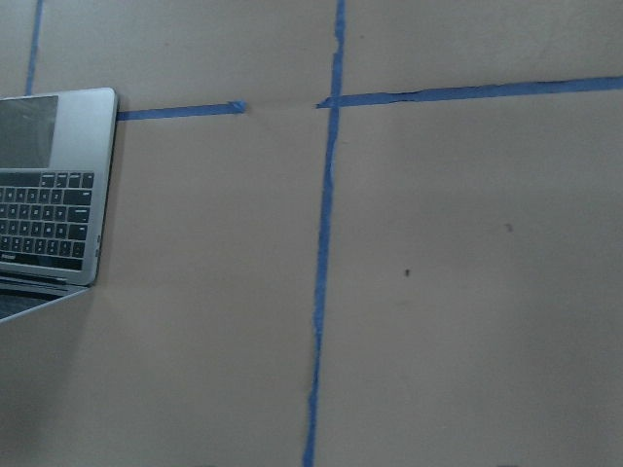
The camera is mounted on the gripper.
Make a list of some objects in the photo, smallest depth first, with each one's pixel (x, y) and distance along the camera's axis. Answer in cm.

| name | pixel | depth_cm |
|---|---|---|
| blue tape strip | [604, 83] | 32.3 |
| blue tape strip | [340, 26] | 40.4 |
| blue tape strip | [234, 107] | 43.2 |
| silver laptop | [55, 149] | 50.3 |

